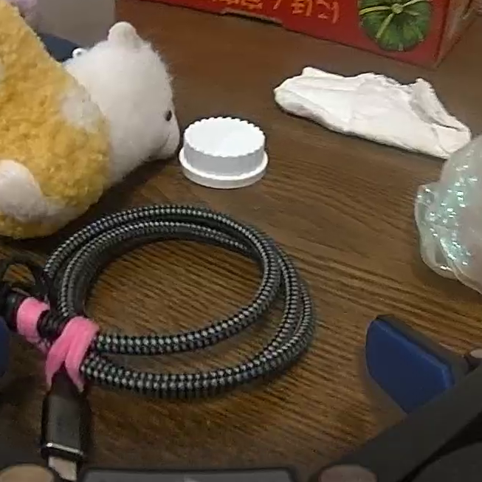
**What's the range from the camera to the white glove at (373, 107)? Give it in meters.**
Around 0.294 m.

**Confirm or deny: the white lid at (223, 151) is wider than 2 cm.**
Yep.

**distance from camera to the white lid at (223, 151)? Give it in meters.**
It's roughly 0.241 m from the lens.

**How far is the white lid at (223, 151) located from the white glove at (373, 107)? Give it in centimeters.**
My estimate is 10.7 cm.

